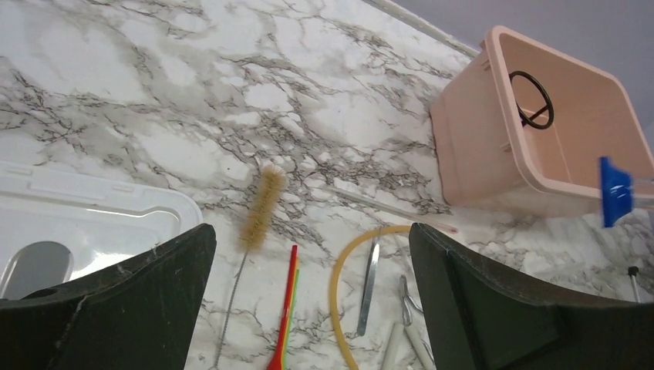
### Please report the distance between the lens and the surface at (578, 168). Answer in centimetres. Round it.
54

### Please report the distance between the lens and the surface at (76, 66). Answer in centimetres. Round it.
32

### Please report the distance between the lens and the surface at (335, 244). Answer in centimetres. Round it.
38

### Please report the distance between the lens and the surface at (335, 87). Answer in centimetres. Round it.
45

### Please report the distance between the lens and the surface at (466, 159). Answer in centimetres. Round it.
42

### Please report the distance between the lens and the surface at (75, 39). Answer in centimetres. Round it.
33

